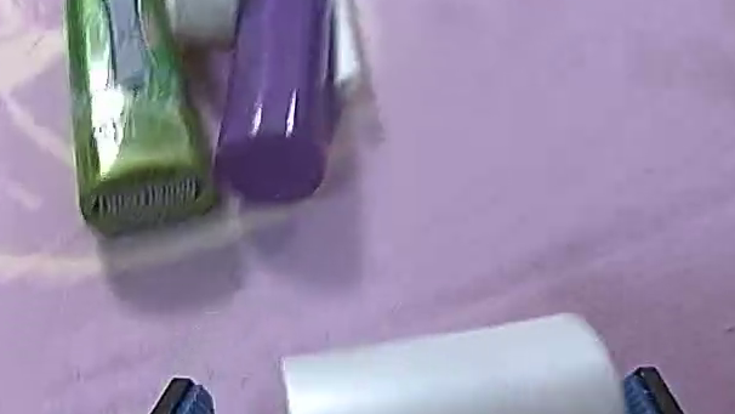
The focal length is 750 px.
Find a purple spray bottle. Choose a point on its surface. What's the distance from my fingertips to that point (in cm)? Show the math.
Where the fingertips would meet: at (415, 398), depth ≈ 13.1 cm
Purple spray bottle: at (279, 115), depth ≈ 15.9 cm
Forward = object depth − fingertip depth = 15.9 − 13.1 = 2.8 cm
Right of the fingertips ≈ -2.9 cm
Down from the fingertips ≈ -5.3 cm
Distance = √(forward² + right² + down²) = √(2.8² + (-2.9)² + (-5.3)²) = 6.7 cm
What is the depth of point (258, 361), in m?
0.149
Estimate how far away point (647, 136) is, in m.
0.205
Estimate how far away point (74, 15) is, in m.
0.177
